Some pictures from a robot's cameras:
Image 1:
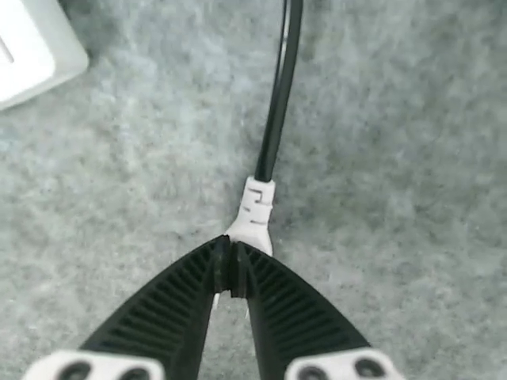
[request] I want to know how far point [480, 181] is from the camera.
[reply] It's about 0.116 metres away.
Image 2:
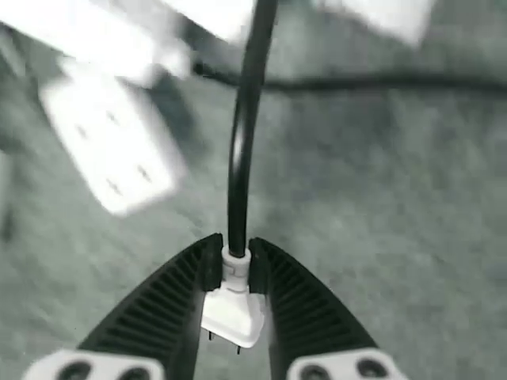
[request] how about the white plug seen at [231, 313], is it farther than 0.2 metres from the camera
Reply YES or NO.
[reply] NO.
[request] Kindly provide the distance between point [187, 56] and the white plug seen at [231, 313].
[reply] The distance is about 0.092 metres.
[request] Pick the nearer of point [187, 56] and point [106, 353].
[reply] Point [106, 353] is closest.
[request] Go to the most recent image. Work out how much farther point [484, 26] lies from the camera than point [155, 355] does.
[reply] 0.047 metres behind.
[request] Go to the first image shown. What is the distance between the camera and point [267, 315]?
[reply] About 0.094 metres.
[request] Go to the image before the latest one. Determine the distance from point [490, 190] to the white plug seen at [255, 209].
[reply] I'd say 0.077 metres.
